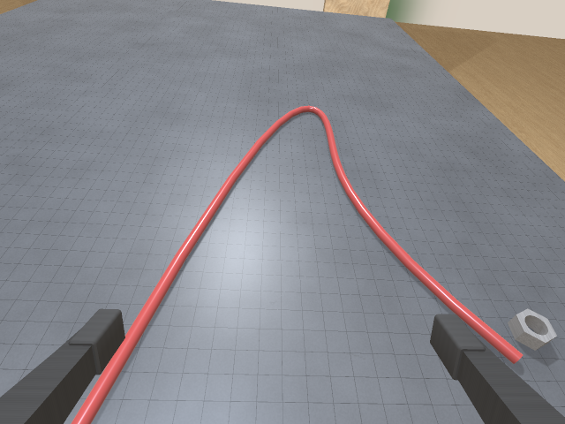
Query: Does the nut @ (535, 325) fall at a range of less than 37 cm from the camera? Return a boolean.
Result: True
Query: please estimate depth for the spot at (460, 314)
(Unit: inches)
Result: ~6.7 in.
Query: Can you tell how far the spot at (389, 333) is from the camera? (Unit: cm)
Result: ~16.2 cm.
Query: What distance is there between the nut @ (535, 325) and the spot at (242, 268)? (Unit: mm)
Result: ~155 mm.
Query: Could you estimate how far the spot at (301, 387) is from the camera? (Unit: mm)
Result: ~140 mm.
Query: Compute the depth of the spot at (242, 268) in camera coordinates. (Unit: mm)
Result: ~183 mm.
